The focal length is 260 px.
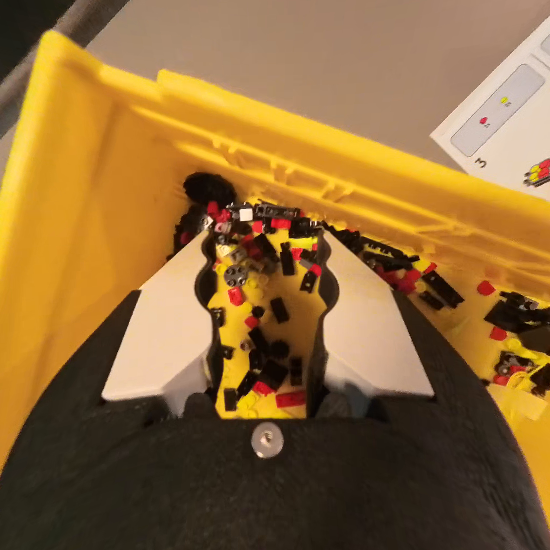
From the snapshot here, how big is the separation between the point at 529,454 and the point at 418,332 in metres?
0.179

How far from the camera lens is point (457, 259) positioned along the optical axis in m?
0.144

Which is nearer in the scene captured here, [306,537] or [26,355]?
[306,537]

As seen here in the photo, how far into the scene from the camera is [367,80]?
15.8 centimetres

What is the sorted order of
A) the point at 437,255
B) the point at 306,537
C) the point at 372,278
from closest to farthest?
the point at 306,537 < the point at 372,278 < the point at 437,255

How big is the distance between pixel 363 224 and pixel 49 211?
0.137m

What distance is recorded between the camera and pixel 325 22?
6.06 inches

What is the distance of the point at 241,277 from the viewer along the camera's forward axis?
0.176 meters

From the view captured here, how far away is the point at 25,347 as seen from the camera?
102 millimetres

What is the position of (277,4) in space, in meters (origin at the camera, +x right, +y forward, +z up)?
(0.002, 0.154, 0.169)

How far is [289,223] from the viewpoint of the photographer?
0.540ft

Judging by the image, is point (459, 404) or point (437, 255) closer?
point (459, 404)

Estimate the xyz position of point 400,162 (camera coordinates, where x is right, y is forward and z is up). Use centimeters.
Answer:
(3.4, 7.0, 3.1)

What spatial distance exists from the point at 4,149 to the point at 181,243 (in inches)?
5.68

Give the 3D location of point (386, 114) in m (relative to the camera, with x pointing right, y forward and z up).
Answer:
(0.071, 0.161, 0.102)

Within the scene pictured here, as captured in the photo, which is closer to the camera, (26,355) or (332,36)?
(26,355)

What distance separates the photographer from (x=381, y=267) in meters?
0.167

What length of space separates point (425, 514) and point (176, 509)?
39 mm

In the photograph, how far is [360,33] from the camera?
15.4 centimetres

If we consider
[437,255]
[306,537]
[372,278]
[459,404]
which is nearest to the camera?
[306,537]

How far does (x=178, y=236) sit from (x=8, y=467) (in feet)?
0.452

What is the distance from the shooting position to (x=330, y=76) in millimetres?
159

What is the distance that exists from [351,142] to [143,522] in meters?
0.090
